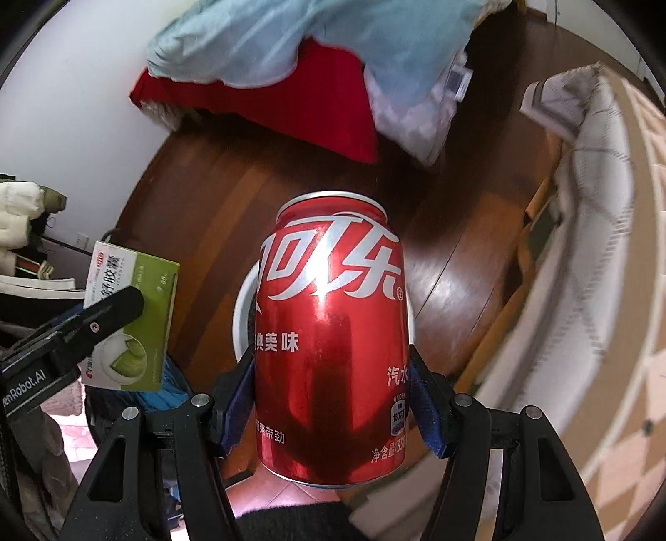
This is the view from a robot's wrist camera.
Looking at the gripper camera image, is the red cola can @ (329, 333) narrower than 100 mm? Answer yes or no.
Answer: Yes
The red cola can @ (329, 333) is where the white bin @ (241, 308) needs to go. Does it have to move closer to the camera or farther from the camera?
Answer: Closer
